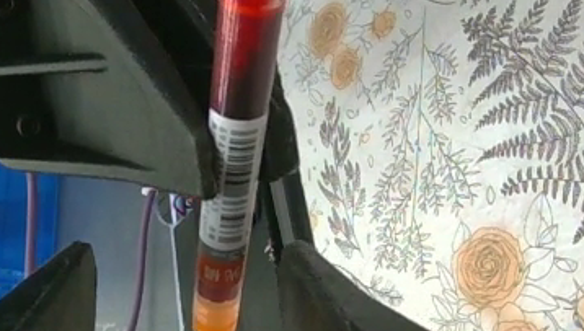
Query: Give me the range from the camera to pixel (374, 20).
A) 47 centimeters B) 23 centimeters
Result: A
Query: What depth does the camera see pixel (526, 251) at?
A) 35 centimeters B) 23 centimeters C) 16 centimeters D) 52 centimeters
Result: A
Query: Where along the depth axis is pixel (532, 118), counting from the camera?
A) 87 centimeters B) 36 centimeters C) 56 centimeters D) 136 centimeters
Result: B
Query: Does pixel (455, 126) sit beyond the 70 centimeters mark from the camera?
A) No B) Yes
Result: A
